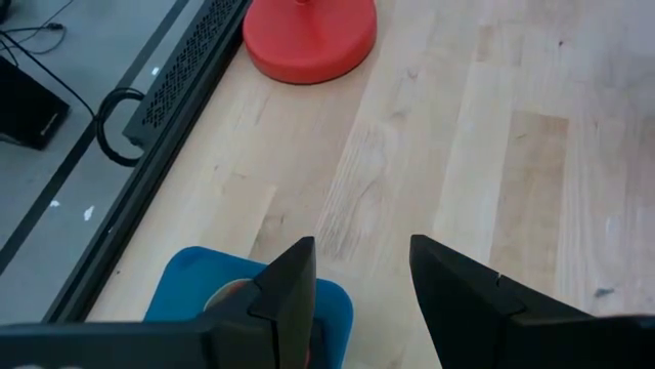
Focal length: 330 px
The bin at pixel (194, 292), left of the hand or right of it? Left
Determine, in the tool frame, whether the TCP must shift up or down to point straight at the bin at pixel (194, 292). Down
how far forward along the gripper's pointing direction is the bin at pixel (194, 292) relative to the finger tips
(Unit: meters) 0.096 meters
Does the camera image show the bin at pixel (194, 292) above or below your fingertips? Below
